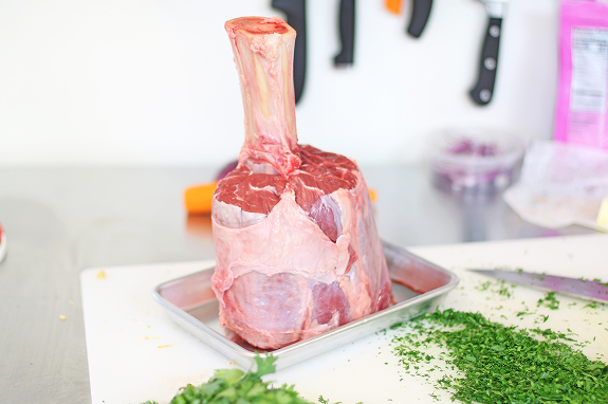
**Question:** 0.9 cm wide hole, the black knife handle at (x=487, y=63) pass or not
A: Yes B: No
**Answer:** B

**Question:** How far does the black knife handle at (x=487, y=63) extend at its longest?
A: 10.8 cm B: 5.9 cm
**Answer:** A

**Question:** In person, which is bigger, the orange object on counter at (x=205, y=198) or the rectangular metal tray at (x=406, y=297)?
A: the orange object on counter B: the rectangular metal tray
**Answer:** B

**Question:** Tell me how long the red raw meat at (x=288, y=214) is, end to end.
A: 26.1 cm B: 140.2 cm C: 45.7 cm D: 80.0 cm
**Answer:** A

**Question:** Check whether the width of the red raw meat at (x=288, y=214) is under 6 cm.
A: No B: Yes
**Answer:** A

